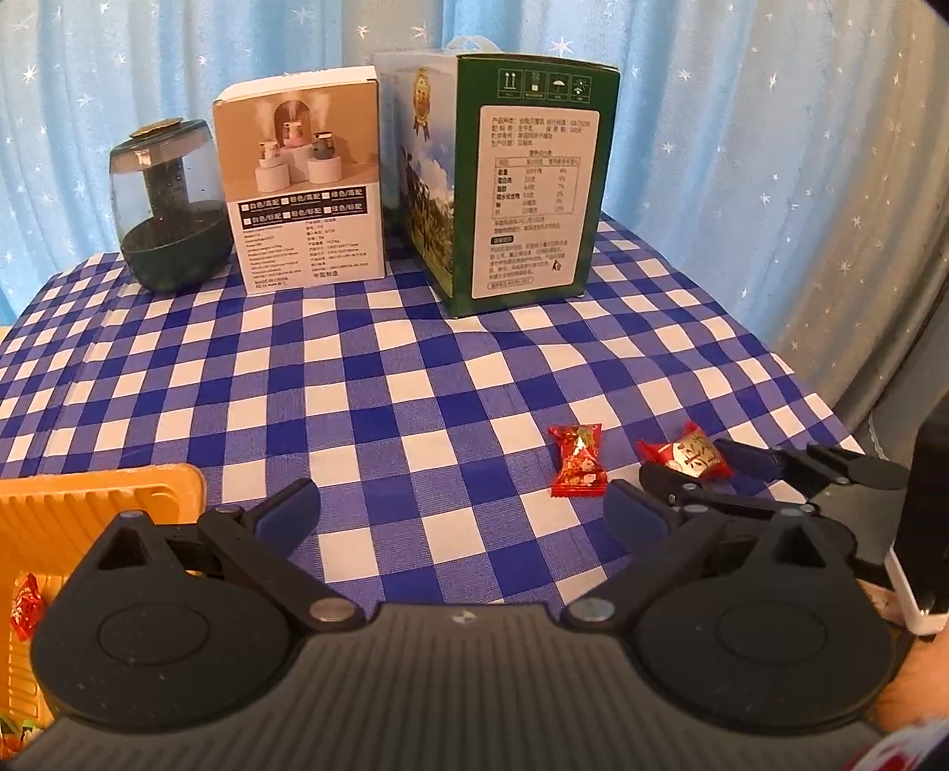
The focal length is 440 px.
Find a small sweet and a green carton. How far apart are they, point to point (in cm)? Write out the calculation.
Small sweet: pixel (581, 475), depth ~ 24.0 cm
Green carton: pixel (499, 159), depth ~ 27.0 cm
Difference across the image ~ 20.5 cm
Depth difference = 27.0 - 24.0 = 3.0 cm
Distance = sqrt(difference across the image**2 + depth difference**2) = sqrt(20.5**2 + 3.0**2) = 20.7 cm
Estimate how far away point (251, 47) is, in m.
0.441
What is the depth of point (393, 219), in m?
0.474
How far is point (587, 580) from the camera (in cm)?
20.3
